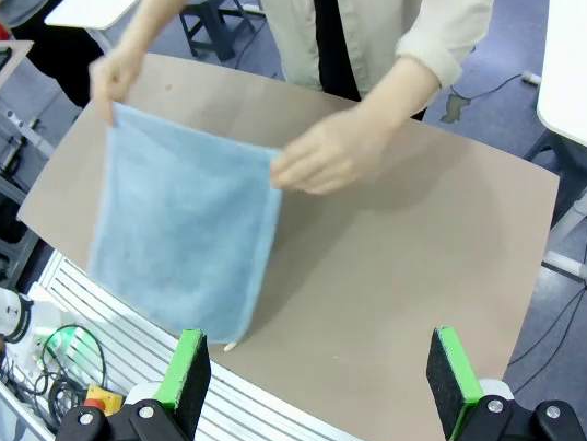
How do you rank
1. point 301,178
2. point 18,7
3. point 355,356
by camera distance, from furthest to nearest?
point 18,7, point 355,356, point 301,178

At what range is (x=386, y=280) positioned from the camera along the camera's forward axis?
663mm

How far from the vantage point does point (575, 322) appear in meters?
1.288

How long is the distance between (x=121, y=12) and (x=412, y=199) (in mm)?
1246

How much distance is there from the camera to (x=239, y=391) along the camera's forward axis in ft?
2.515

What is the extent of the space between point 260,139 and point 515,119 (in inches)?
59.86

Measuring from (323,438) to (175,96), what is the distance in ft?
2.827

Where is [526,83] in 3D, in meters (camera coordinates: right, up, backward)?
(1.253, 0.753, -1.802)

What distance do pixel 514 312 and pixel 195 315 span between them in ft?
1.804

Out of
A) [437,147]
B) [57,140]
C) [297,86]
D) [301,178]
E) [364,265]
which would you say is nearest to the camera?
[301,178]

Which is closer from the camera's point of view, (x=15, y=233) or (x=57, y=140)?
(x=15, y=233)

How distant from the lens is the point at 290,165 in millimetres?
506

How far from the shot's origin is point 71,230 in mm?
850

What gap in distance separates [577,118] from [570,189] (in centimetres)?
69.0

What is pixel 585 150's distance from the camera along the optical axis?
1.142 meters

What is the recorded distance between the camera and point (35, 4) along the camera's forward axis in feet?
4.622

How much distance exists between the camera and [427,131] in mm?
765

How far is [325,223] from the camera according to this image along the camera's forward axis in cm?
72.8

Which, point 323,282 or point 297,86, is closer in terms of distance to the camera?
point 323,282

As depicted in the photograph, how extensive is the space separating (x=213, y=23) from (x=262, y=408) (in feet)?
6.658

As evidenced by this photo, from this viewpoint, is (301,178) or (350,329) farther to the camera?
(350,329)

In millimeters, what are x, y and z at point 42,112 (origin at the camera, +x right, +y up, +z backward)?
(-1924, 836, -2527)

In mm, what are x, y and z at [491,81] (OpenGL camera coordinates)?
(1048, 751, -1845)
